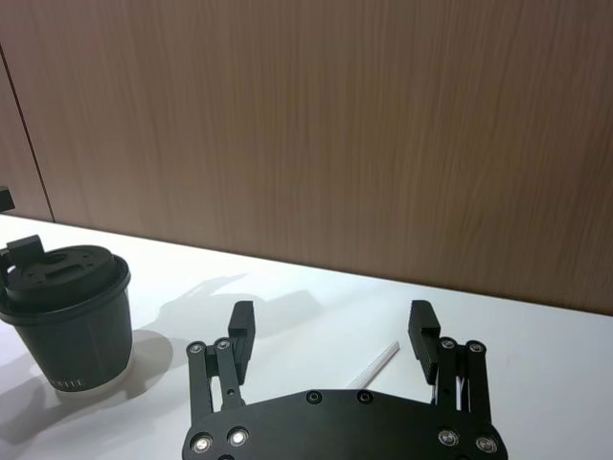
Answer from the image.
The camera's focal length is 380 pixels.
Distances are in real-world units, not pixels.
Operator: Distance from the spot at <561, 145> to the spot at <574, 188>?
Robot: approx. 4.5 centimeters
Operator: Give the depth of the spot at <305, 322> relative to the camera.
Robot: approx. 39.1 centimeters
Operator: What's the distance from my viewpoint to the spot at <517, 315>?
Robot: approx. 39.9 centimeters
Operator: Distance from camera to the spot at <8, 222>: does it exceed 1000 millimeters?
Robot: no
